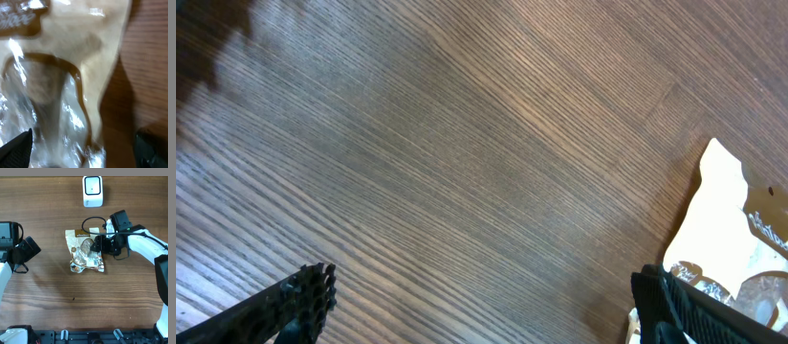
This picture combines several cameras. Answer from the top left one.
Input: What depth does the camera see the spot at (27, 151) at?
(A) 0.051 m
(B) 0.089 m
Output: B
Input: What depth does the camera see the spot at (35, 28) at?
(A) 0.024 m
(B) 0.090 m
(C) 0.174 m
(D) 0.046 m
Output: B
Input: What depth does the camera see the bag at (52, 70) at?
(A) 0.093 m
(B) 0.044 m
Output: A
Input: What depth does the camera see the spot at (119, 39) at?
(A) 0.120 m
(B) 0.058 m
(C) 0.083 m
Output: C
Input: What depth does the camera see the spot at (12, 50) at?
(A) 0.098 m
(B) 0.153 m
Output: A
